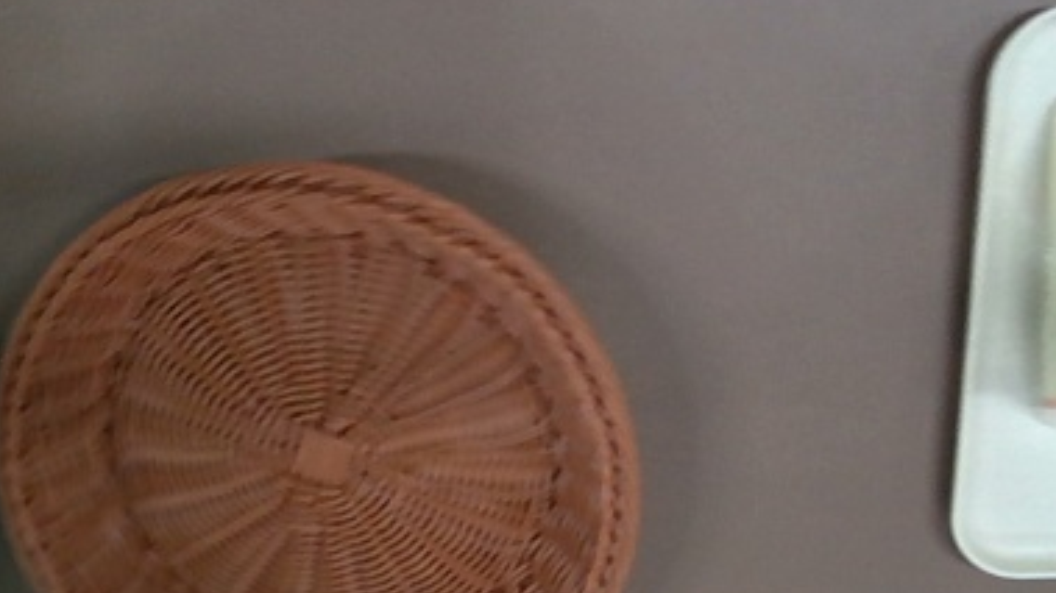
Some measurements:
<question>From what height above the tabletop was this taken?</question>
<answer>48.4 cm</answer>
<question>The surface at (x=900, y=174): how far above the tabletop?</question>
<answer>0.0 cm</answer>
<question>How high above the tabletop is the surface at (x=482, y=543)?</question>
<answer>1.6 cm</answer>
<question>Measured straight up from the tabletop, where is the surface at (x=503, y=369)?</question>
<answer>1.7 cm</answer>
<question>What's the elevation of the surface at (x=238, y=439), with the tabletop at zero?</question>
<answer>1.7 cm</answer>
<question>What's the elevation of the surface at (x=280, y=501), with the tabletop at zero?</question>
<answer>1.7 cm</answer>
